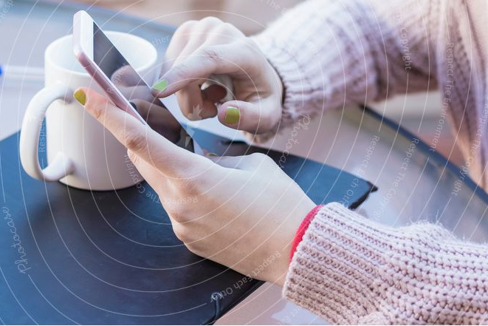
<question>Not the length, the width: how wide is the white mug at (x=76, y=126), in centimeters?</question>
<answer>7.1 cm</answer>
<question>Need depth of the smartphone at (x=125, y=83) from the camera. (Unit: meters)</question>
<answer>0.580 m</answer>
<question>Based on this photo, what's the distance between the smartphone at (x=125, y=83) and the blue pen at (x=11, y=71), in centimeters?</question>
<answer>21.5 cm</answer>
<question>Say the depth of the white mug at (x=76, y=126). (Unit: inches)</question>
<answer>23.7 in</answer>
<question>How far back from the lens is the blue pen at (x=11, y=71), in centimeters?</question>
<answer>76.4 cm</answer>
